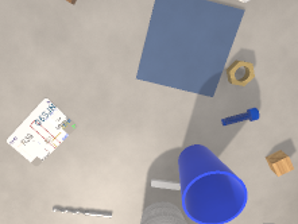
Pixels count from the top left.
Query: Find the depth of the bolt at (242,116). Measure in centimetres. Round it. Just the number.
Result: 35
Query: Are the camera and the card at (40,132) more than 20 cm apart? (yes/no)
Result: yes
Query: I'm wondering how far the spot at pixel (203,146) is from the tile at (188,42). Measure in centimetres. Round it. Just the number.
Result: 13
Query: Estimate the distance from the camera to the tile at (188,42). Measure in centimetres. Round it. Just the number.
Result: 34
Query: If you measured from the camera, would the cup at (209,190) or the spot at pixel (254,209) be closer?
Result: cup at (209,190)
Query: Check whether the distance from the camera to the nut at (246,77) exceeds 80 cm. (yes/no)
Result: no
Query: The cup at (209,190) from the nut at (246,77), distance? Measure in centimetres. Round it. Just the number.
Result: 14
Query: In this picture, how far from the camera is the spot at pixel (160,51)? Measure in centimetres. Round it. Just the number.
Result: 34
